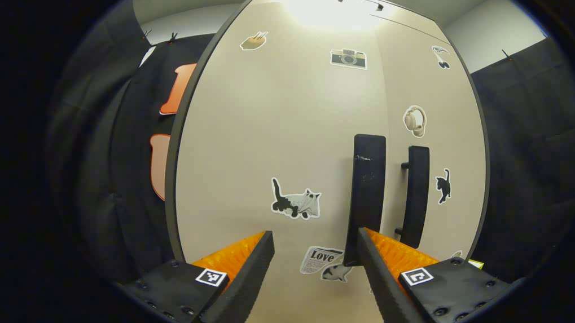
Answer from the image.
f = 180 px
Input: is the spot at (285, 268) behind the spot at (246, 33) depth-wise
(Y/N)
Output: N
Input: The spot at (233, 248) closer than the spot at (204, 115)? (Y/N)
Output: Y
Input: Estimate the distance from the camera to the spot at (192, 112). (Unit: centimeters) Digits only.
Output: 20.2
Input: From the viewpoint of this shot, is the spot at (166, 202) under 10 centimetres away? (Y/N)
Output: N
